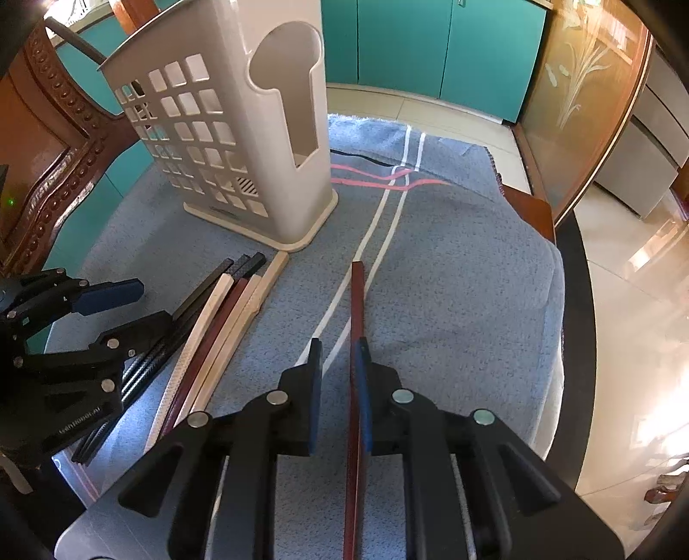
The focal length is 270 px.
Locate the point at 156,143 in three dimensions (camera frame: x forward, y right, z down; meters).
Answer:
(0.125, -0.120, -0.089)

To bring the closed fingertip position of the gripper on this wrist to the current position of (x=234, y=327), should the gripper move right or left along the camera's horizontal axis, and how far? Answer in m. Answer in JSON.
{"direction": "left", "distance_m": 0.062}

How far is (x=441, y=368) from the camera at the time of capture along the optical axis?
12.2cm

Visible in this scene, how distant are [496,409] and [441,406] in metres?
0.031

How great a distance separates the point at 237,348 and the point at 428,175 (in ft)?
0.566

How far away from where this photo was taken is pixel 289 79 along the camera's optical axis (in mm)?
107

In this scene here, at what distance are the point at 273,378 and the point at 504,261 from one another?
14.4cm

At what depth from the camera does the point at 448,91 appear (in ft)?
3.204

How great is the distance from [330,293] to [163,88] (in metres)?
0.145

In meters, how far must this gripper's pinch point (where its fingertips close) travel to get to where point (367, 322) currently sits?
0.021

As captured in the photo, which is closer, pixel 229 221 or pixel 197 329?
pixel 197 329

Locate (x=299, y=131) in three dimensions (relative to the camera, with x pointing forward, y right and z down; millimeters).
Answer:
(131, -23, -83)

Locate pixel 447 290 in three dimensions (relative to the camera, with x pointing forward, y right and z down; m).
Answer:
(0.136, 0.058, 0.006)

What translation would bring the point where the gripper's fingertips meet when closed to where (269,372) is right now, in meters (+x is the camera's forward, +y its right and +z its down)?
(0.004, -0.039, 0.013)

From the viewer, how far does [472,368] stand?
11.9 cm

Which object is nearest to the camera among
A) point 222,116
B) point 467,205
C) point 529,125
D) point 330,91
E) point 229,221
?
point 222,116

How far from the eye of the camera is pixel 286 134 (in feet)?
0.355

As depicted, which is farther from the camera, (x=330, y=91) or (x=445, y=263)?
(x=330, y=91)

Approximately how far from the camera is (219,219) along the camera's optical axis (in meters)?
0.184

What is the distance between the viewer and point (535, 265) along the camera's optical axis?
12.4cm

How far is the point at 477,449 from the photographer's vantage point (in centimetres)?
5.2

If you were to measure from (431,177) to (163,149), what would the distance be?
18.6 cm

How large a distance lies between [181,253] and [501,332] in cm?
22.1

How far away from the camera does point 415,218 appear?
16.3 centimetres

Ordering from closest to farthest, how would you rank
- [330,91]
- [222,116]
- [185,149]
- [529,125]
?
1. [222,116]
2. [185,149]
3. [529,125]
4. [330,91]

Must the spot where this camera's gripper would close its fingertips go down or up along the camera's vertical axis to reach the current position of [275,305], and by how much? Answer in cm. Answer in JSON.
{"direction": "up", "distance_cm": 2.1}
